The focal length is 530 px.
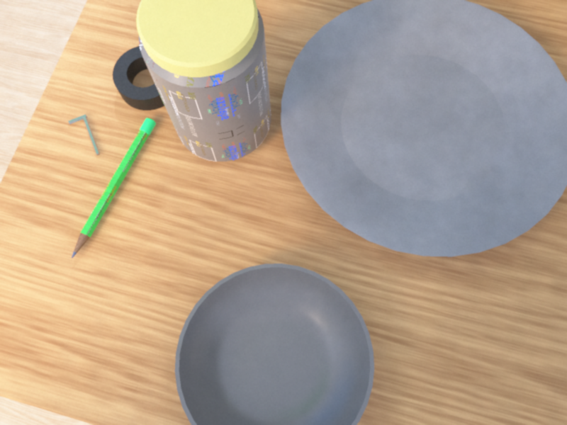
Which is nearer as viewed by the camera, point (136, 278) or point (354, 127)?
point (136, 278)

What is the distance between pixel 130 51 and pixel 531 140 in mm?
366

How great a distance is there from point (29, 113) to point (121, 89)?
96.3 centimetres

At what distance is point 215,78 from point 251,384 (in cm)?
22.7

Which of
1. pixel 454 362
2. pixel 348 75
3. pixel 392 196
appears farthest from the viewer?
pixel 348 75

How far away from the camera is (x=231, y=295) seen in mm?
412

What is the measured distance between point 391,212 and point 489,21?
0.207 m

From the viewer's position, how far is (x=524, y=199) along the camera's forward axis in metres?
0.436

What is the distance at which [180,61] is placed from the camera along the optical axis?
33.4 cm

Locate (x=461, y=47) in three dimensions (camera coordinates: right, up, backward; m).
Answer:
(0.165, 0.154, -0.493)

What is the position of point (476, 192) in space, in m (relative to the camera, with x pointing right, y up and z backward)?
(0.164, 0.017, -0.451)

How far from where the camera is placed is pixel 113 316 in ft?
1.404

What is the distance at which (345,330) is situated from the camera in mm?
404

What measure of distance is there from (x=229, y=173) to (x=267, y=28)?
0.155 meters

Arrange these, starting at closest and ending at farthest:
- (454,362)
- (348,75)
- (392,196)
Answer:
(454,362)
(392,196)
(348,75)

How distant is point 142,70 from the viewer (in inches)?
19.73

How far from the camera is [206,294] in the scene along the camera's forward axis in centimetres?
40.0

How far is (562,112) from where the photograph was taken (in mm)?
457

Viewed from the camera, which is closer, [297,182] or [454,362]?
[454,362]

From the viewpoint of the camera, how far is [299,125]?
460 millimetres

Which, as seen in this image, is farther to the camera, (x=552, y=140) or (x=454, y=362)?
(x=552, y=140)

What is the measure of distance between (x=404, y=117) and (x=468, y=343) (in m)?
0.200

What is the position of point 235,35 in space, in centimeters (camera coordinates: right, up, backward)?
(-3.1, 11.3, -33.9)
